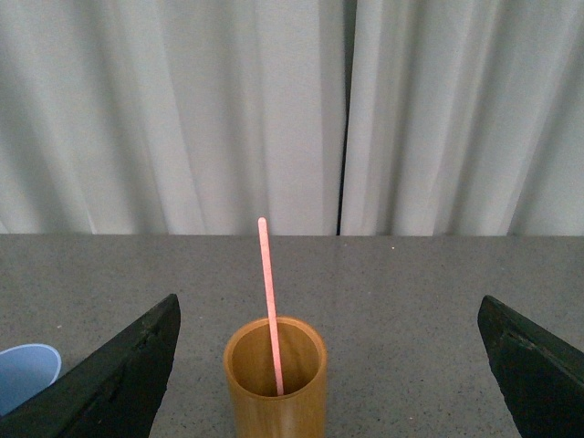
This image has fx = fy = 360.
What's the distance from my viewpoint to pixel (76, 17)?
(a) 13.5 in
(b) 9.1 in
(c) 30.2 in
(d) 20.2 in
(d)
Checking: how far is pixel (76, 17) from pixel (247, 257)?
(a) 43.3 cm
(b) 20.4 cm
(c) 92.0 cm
(a)
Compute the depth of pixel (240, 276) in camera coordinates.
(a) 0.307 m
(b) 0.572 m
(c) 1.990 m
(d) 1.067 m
(b)
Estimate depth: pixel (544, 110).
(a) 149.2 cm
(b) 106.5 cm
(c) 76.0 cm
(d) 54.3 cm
(d)
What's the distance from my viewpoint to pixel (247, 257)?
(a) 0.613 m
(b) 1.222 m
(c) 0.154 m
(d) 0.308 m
(a)
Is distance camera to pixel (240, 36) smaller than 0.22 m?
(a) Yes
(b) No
(b)
